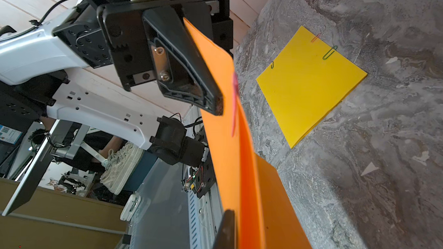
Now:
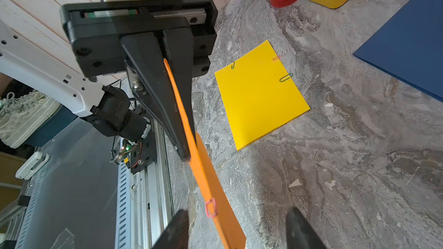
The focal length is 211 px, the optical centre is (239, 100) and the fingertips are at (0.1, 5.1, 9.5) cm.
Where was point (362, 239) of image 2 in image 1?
out of view
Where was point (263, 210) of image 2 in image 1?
[334, 211]
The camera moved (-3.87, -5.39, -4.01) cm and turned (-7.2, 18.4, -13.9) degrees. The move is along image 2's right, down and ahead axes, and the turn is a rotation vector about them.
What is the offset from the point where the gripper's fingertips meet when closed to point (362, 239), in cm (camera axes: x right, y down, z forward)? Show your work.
Same point in image 1: out of view, so can't triangulate
Estimated depth ≈ 25.2 cm
Right of the camera ≈ 14.8 cm
Down from the camera ≈ 15.5 cm
From the fingertips = (right, down, depth) − fingertips = (14.8, 15.5, 25.2) − (0.1, 5.1, 9.5) = (14.7, 10.4, 15.7) cm
Between the fingers? no
